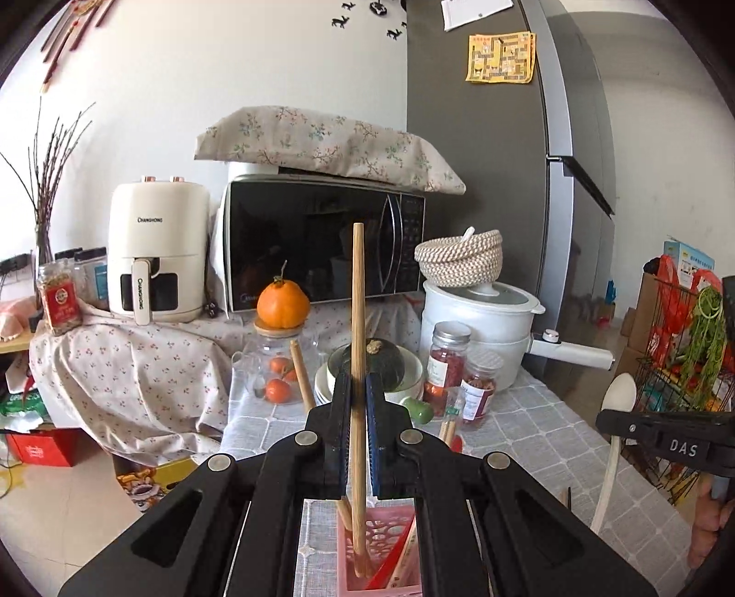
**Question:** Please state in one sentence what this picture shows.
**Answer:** The picture shows a black gripper holding a wooden stick upright above a pink utensil basket on a cloth-covered table, with kitchen appliances and food items behind it.

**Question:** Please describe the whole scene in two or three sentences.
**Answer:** The scene is a domestic kitchen area in which a black gripper holds a wooden stick over a table covered with a grey checked cloth. Glass jars, a white pot with a woven basket on top, and an orange pumpkin-like object are arranged on the table, with a microwave and a cream air fryer behind them. A tall grey refrigerator stands at the back, and a second black gripper holding a pale spoon is visible on the right.

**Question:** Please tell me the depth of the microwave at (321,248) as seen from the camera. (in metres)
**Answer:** 0.559

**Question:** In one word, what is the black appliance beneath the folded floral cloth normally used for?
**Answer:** Heating

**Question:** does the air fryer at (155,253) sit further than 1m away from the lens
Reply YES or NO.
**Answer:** NO

